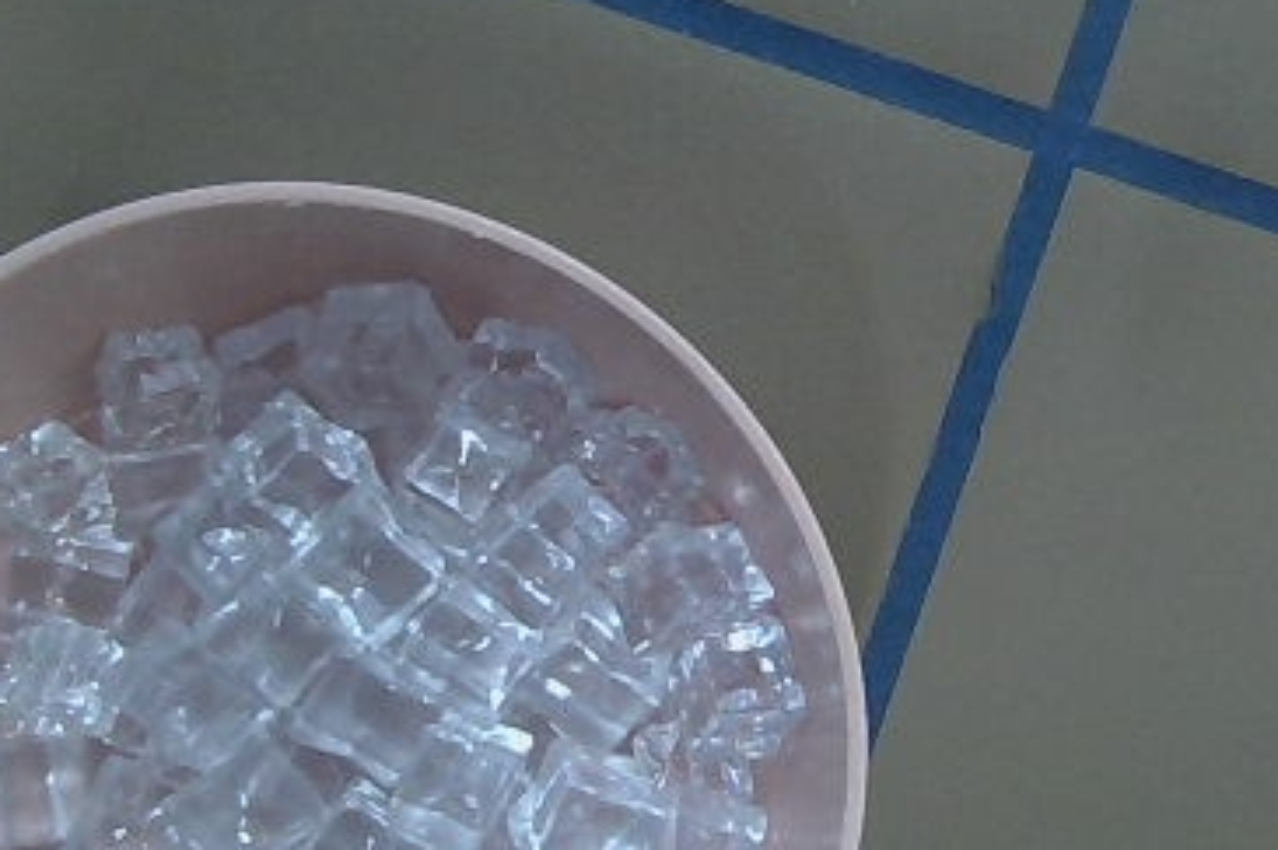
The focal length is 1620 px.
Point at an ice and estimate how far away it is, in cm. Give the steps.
Pixel: (12, 795)
Opposite edges: (12, 739), (12, 848)
Apparent size = 848 - 739 = 109 px
Real size: about 2.3 cm
Depth = focal length * real size / apparent size = 1620 * 2.3 / 109 = 34.2 cm
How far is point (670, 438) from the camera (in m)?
0.333
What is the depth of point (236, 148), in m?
0.374
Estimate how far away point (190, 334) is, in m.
0.331
